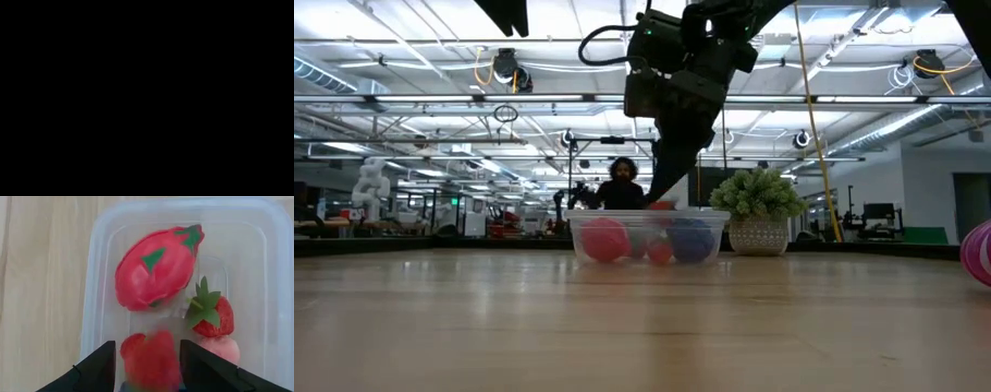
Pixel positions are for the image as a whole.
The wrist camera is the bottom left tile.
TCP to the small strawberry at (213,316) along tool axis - 3.7 centimeters.
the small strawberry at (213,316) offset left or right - 4.8 centimeters right.
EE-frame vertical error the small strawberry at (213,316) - 0.3 centimeters up.
